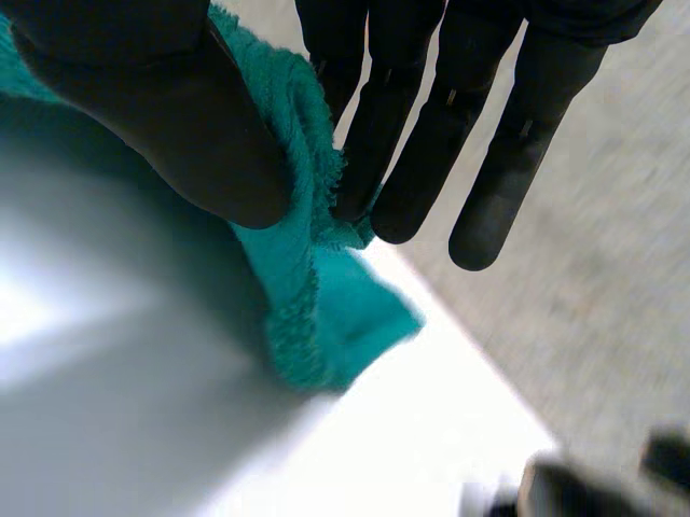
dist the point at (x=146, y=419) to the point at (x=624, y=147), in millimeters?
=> 512 millimeters
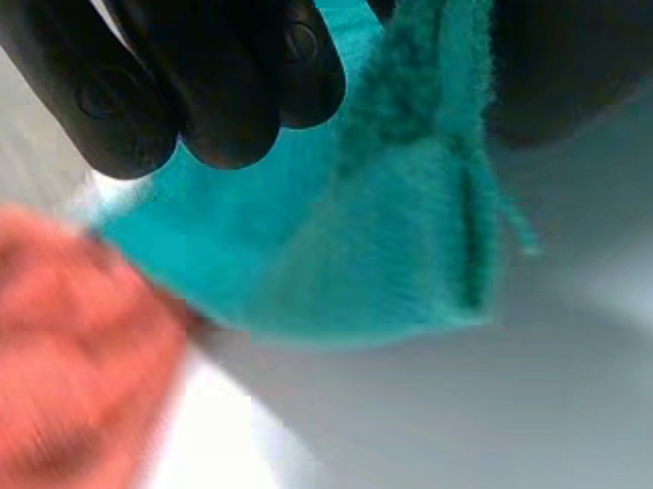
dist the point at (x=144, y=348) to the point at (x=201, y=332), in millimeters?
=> 24 millimeters
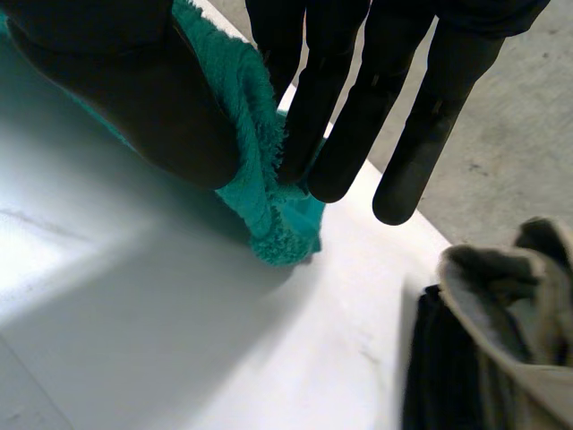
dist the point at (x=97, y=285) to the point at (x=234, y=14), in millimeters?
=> 605 millimeters
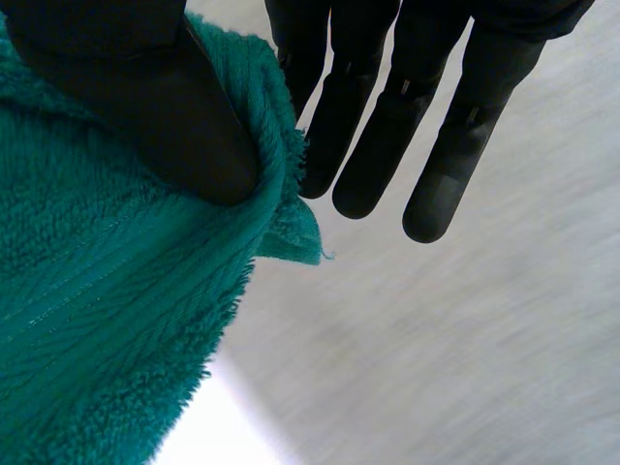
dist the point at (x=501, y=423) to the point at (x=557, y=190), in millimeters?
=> 310 millimeters
